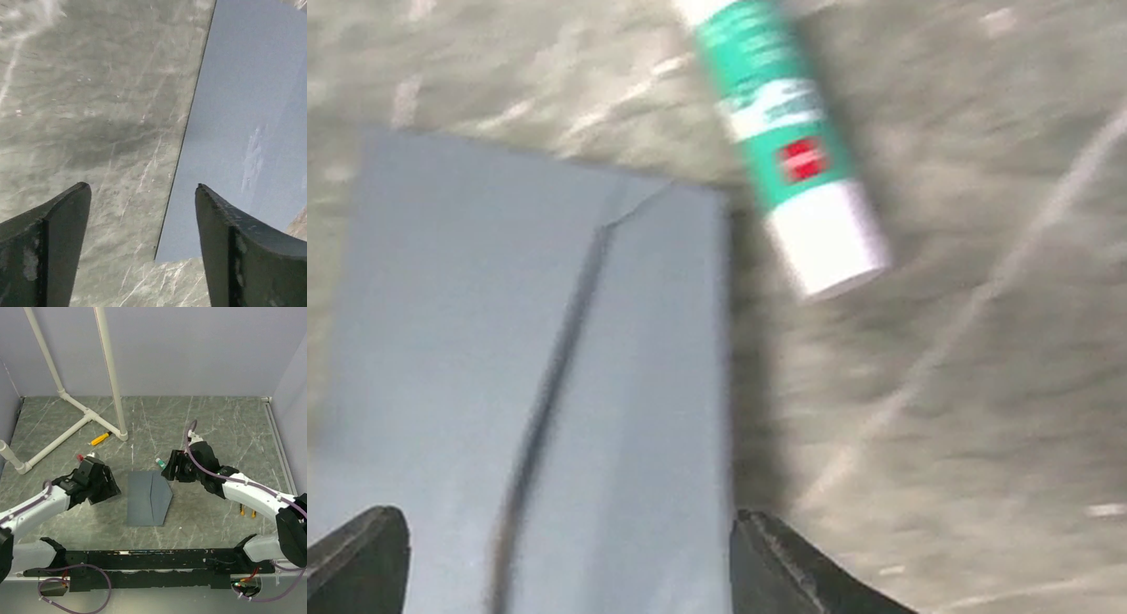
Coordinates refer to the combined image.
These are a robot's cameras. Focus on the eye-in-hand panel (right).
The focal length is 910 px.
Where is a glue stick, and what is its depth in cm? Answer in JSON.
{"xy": [783, 117], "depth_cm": 20.2}
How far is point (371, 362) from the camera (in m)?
0.289
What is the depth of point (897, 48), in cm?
20.7
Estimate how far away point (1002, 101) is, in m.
0.197
